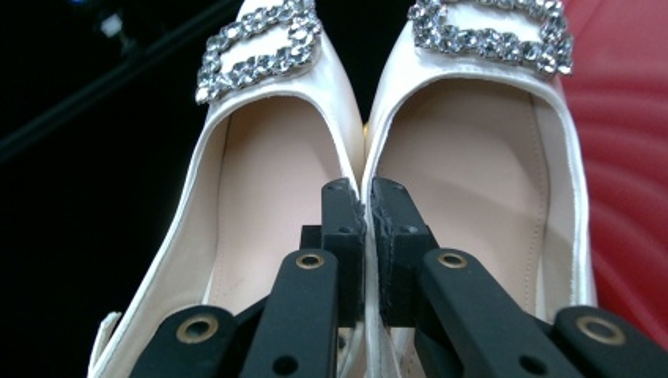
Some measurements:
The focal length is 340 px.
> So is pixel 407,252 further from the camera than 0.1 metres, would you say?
No.
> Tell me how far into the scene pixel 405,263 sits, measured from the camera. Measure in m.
~0.074 metres.
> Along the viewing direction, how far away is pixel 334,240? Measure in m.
~0.075 metres.
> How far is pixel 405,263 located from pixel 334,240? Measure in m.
~0.016 metres.
